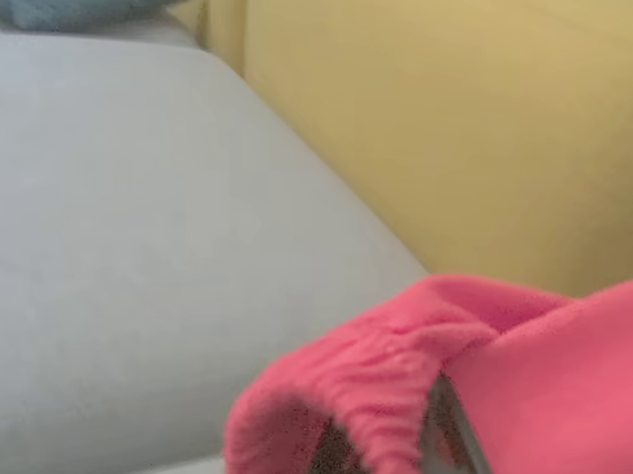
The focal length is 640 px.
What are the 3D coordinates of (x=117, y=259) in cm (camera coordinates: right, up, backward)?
(-19.9, -2.4, -67.3)

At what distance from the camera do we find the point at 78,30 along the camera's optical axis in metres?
1.49

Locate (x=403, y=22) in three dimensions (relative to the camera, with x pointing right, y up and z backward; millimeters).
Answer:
(122, 292, -914)

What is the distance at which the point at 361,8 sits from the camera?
1.03 m

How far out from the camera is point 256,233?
761 mm

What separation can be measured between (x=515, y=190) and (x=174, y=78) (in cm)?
77.4

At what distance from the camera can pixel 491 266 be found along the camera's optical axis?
0.72 meters

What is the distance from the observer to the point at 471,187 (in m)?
0.77

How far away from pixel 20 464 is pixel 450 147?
579 mm

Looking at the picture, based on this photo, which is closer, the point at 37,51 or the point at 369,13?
the point at 369,13

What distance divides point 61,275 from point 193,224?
0.531ft

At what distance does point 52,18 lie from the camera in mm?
1428

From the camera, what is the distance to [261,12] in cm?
142.8

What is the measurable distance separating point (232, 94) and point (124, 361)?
0.79m

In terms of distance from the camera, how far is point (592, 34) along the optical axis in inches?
25.18

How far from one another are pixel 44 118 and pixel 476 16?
613mm

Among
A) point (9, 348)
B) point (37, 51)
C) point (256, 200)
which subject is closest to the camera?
point (9, 348)

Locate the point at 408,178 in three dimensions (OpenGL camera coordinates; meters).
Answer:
(0.129, 0.080, -0.892)

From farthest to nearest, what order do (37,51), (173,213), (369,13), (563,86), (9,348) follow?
(37,51), (369,13), (173,213), (563,86), (9,348)

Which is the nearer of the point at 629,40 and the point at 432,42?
the point at 629,40

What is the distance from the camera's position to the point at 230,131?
106.2 centimetres

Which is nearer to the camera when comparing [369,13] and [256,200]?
[256,200]

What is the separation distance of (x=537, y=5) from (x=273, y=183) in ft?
1.32
